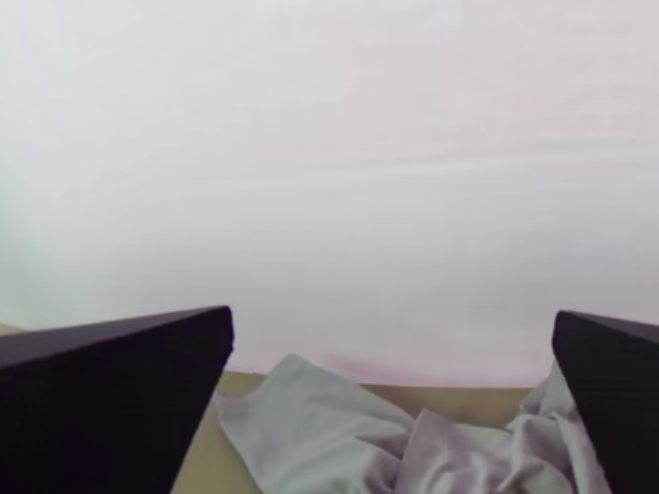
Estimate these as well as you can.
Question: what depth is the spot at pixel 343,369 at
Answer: Approximately 0.571 m

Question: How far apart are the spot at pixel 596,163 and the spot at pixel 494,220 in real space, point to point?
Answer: Approximately 0.103 m

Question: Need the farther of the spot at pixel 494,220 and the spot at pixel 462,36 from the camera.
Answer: The spot at pixel 494,220

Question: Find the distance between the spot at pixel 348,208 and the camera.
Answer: Approximately 0.475 m

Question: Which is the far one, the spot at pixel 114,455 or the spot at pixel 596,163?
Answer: The spot at pixel 596,163

